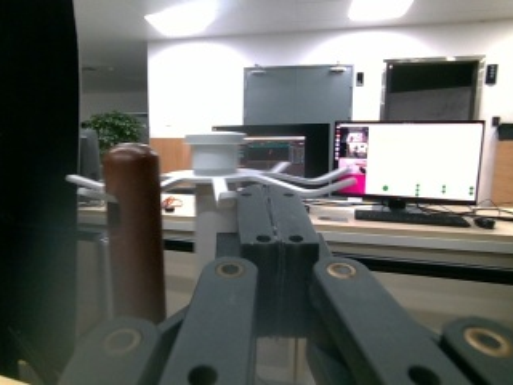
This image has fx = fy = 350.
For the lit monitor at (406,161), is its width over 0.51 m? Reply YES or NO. NO
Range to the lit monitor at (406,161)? 151.2 cm
